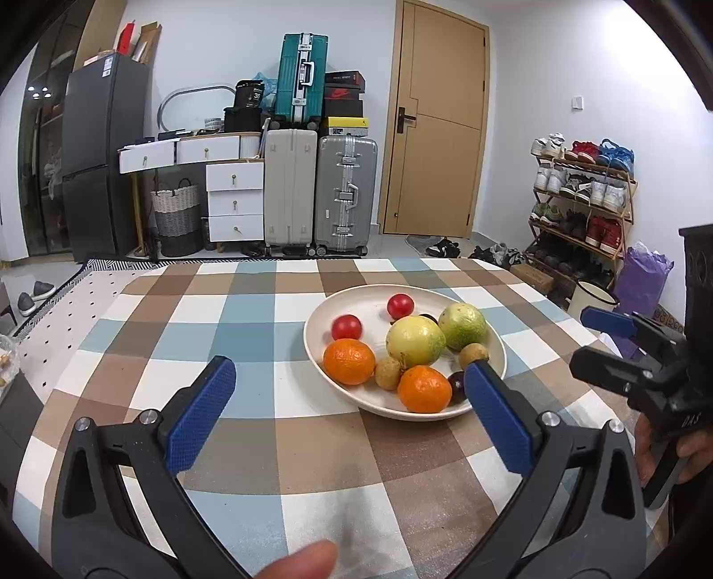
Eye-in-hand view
Report the depth value at the checked tablecloth at pixel <250, 338>. Give it in meters. Reply in plain English.
=> The depth is 0.27 m.
Report the depth value at the surface at <185, 218>. Give it in meters. Reply in plain English.
=> The depth is 1.45 m.
Report the depth value at the surface at <284, 133>. Give it in meters. Reply in plain English.
=> The depth is 1.34 m.
